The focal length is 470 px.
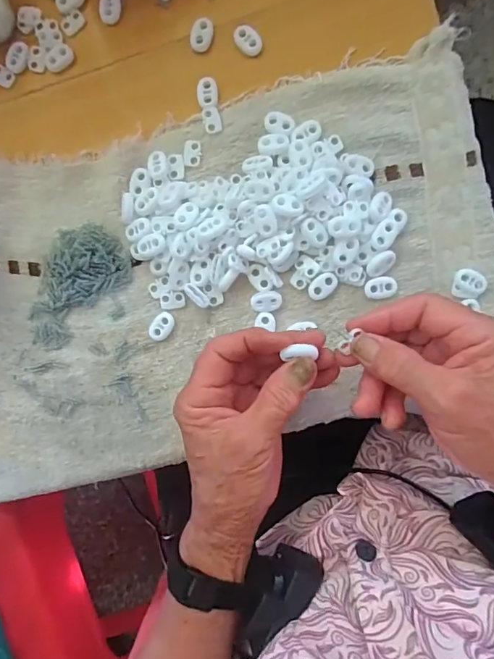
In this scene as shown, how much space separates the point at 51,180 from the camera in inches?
13.86

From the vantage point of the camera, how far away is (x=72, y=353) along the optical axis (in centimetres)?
35.8

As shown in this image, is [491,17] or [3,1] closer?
[3,1]

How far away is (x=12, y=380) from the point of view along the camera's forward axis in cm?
36.3

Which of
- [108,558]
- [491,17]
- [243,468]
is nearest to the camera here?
[243,468]

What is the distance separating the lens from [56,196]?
0.352 meters

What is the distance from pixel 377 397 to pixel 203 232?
160mm

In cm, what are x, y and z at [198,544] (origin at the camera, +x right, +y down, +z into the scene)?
(-3.0, 13.5, 28.7)

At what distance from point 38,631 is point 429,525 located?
36.3 centimetres

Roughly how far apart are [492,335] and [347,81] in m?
0.205

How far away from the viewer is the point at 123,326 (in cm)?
35.5

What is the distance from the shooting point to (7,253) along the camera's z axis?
356 mm

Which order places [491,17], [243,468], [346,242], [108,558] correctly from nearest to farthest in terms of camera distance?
[243,468], [346,242], [491,17], [108,558]

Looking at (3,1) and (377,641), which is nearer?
(377,641)

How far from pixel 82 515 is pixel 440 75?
0.886 m

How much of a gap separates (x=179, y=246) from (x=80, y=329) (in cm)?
10.3

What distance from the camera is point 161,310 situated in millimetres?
351

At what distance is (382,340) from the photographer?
276mm

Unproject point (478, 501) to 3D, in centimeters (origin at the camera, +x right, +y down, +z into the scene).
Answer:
(15.1, 11.2, 30.8)

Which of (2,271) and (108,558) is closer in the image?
(2,271)

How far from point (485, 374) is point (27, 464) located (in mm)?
333

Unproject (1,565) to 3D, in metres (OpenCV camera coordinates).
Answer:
(-0.227, 0.219, 0.419)

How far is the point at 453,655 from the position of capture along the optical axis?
25.5 cm
